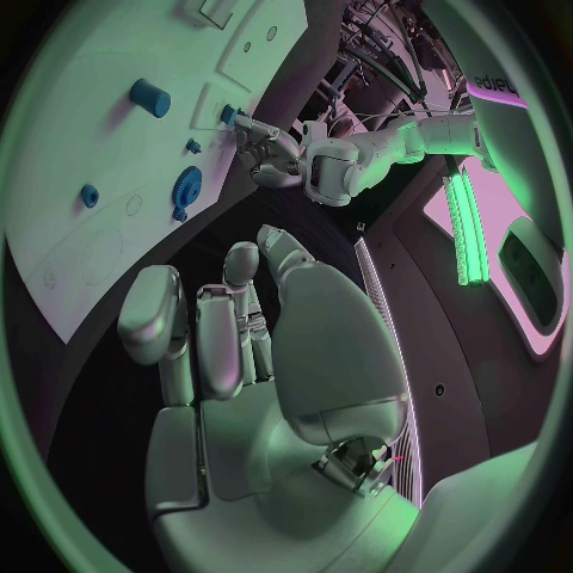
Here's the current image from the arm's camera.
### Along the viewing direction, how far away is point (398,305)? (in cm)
approx. 173.1 centimeters

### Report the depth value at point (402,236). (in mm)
approx. 2073 millimeters

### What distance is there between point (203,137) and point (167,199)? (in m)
approx. 0.093 meters

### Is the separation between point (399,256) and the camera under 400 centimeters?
yep

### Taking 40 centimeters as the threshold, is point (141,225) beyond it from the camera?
nope

